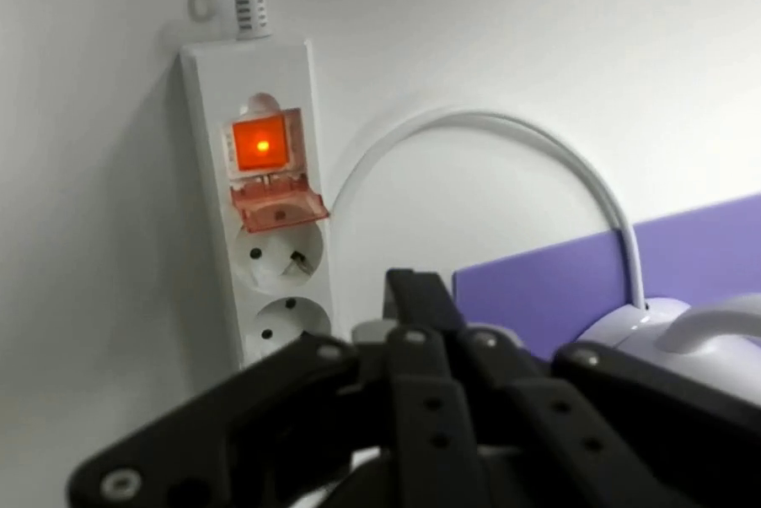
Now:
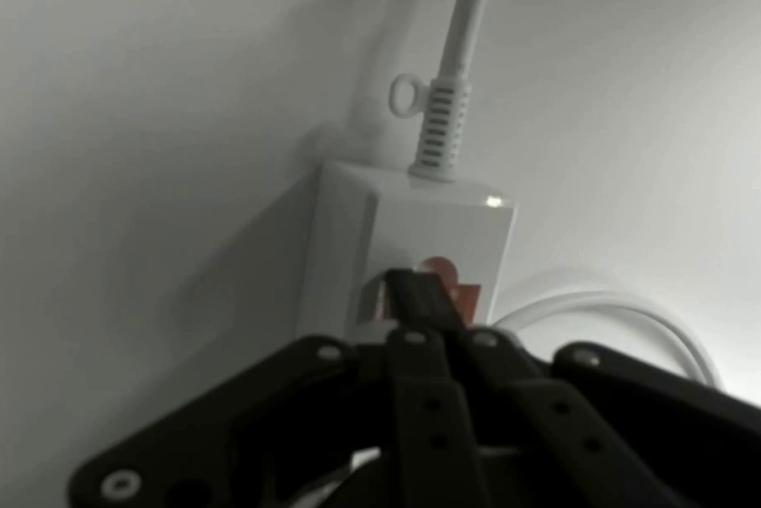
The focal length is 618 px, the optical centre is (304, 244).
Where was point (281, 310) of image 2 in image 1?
[184, 170]
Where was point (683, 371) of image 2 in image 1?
[554, 157]
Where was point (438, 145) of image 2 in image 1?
[247, 11]
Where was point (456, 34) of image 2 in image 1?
out of view
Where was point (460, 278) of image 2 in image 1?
[281, 106]
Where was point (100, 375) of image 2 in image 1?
[65, 244]
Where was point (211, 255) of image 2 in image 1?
[117, 139]
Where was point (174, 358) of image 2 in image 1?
[115, 222]
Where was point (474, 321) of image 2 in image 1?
[304, 137]
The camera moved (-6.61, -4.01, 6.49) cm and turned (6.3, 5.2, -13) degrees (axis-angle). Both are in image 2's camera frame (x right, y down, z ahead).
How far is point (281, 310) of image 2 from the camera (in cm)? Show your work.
In image 1: (184, 170)
Lens distortion: small
With the camera's turn undone = (184, 170) rotated by (-6.3, -5.2, 13) degrees = (139, 205)
Shift in x = 139 − 281 = -142 px
Pixels from centre = 139 − 304 = -165 px
Depth = (focal length × move right − pixels from centre × move ahead) ÷ shift = (618 × (-6.61) − (-165) × 6.49) ÷ (-142) = (-4084.98 − (-1070.85)) ÷ (-142) = -3014.13 ÷ (-142) = 21.2 cm
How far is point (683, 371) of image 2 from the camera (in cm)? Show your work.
In image 1: (554, 157)
Lens distortion: small
With the camera's turn undone = (554, 157) rotated by (-6.3, -5.2, 13) degrees = (495, 277)
Shift in x = 495 − 683 = -188 px
Pixels from centre = 495 − 304 = 191 px
Depth = (focal length × move right − pixels from centre × move ahead) ÷ shift = (618 × (-6.61) − 191 × 6.49) ÷ (-188) = (-4084.98 − 1239.59) ÷ (-188) = -5324.57 ÷ (-188) = 28.3 cm
